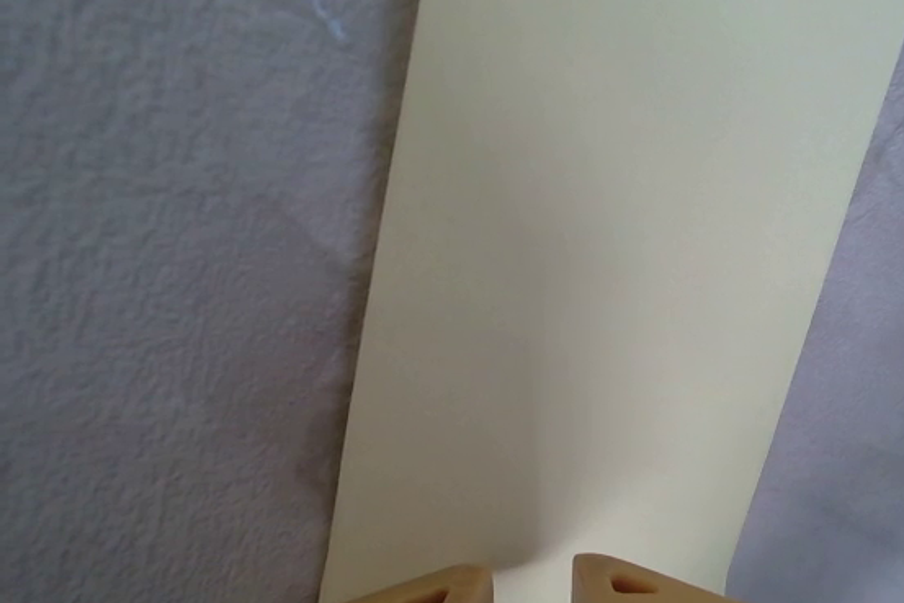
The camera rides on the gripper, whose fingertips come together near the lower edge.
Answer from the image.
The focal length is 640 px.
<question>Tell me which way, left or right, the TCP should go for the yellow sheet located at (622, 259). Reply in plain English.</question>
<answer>To bring the tool in line with the yellow sheet located at (622, 259), nudge it right.</answer>
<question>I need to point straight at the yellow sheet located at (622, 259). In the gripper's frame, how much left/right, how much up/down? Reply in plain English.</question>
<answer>The alignment correction needed for the yellow sheet located at (622, 259) in the gripper frame is 14 millimeters to the right and 45 millimeters up.</answer>
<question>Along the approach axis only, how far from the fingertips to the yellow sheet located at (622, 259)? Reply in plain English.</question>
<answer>The fingertips would come level with the yellow sheet located at (622, 259) after a forward move of 16 millimeters.</answer>
